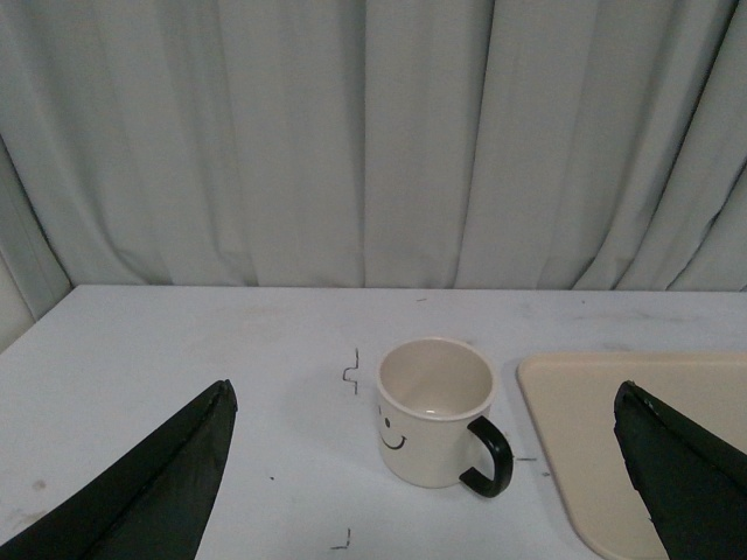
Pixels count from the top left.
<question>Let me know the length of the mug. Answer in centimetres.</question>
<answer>11.6 cm.</answer>
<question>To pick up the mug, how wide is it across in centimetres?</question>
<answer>7.8 cm.</answer>
